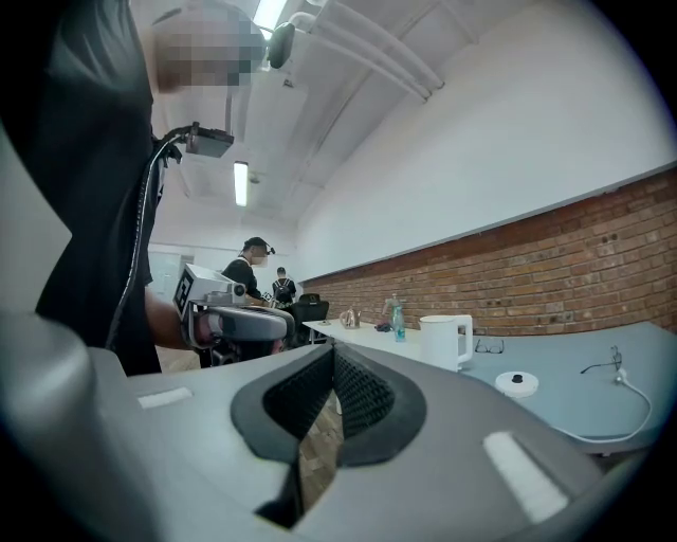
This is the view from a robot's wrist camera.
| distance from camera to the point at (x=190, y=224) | 278.4 cm |
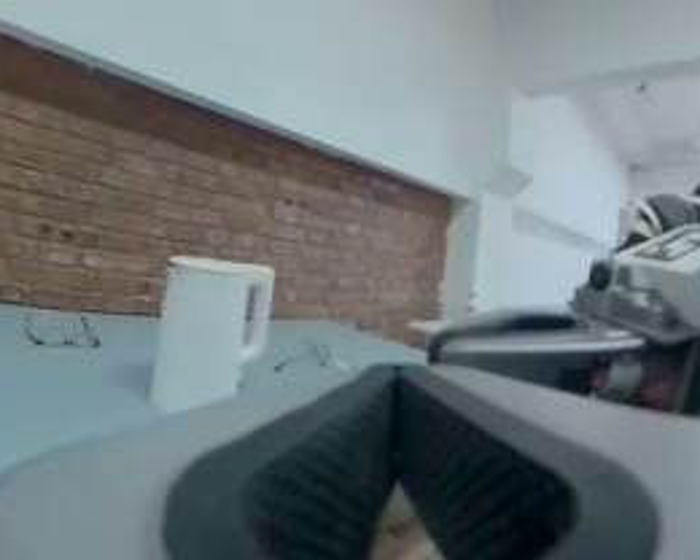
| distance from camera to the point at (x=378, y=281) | 185.7 cm |
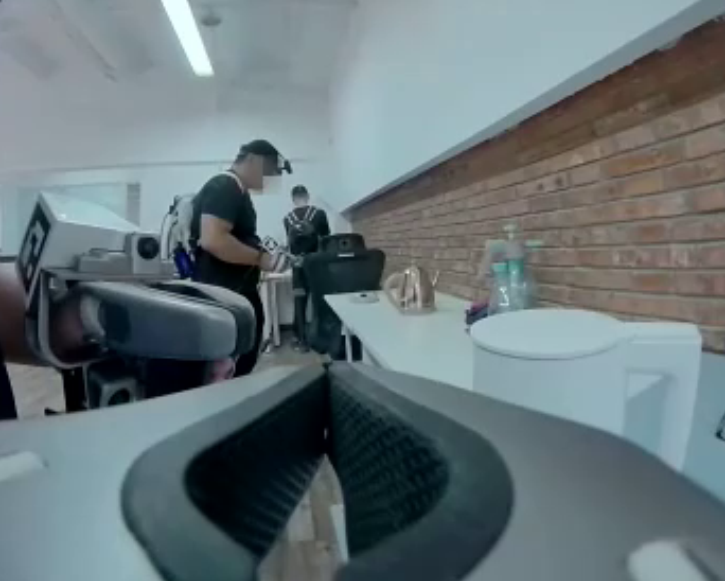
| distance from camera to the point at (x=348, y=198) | 300.9 cm |
